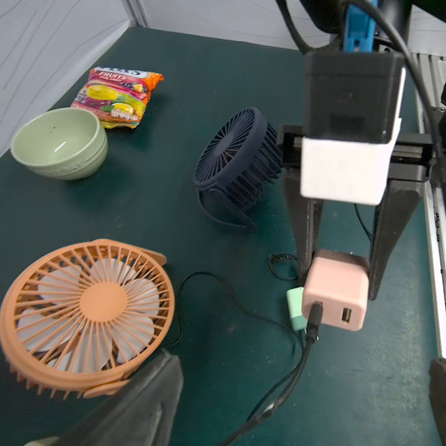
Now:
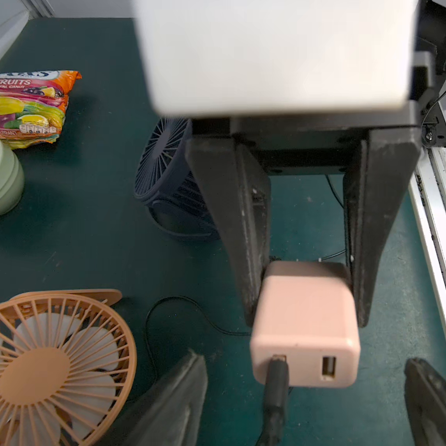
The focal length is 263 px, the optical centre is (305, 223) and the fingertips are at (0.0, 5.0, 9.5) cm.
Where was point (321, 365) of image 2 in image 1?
[342, 313]
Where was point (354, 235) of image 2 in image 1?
[375, 241]
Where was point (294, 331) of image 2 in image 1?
[329, 290]
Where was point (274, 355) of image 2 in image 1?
[316, 301]
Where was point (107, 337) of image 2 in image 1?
[153, 289]
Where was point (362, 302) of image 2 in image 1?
[374, 284]
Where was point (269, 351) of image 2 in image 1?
[313, 298]
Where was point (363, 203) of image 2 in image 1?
[381, 222]
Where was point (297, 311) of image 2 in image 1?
[332, 279]
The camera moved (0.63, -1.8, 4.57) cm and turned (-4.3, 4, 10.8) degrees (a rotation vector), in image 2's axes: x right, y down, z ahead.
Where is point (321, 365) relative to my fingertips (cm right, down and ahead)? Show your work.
Same point in image 1: (342, 313)
Lens distortion: small
With the camera's turn undone = (342, 313) rotated by (4.3, -4, -10.8) degrees = (337, 284)
Disparity in y = 284 − 365 = -81 px
Pixels from centre = 284 − 223 = 61 px
Depth = (focal length × move down − pixels from centre × move ahead) ÷ disparity = (263 × (-1.8) − 61 × 4.57) ÷ (-81) = (-473.4 − 278.77) ÷ (-81) = -752.17 ÷ (-81) = 9.3 cm
Right of the camera ≈ 0.6 cm
Down from the camera ≈ 4.7 cm
From the fingertips = (right, down, depth) − fingertips = (0.6, 4.7, 9.3) − (0.0, 5.0, 9.5) = (0.6, -0.3, -0.2) cm
Between the fingers? yes
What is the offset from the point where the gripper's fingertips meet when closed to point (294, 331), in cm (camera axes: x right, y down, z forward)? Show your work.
Same point in image 1: (329, 290)
Lens distortion: small
With the camera's turn undone = (329, 290) rotated by (4.3, -4, -10.8) degrees = (320, 265)
Disparity in y = 265 − 331 = -66 px
Pixels from centre = 265 − 223 = 42 px
Depth = (focal length × move down − pixels from centre × move ahead) ÷ disparity = (263 × (-1.8) − 42 × 4.57) ÷ (-66) = (-473.4 − 191.94) ÷ (-66) = -665.34 ÷ (-66) = 10.1 cm
Right of the camera ≈ -0.4 cm
Down from the camera ≈ 3.9 cm
From the fingertips = (right, down, depth) − fingertips = (-0.4, 3.9, 10.1) − (0.0, 5.0, 9.5) = (-0.4, -1.1, 0.6) cm
Between the fingers? maybe
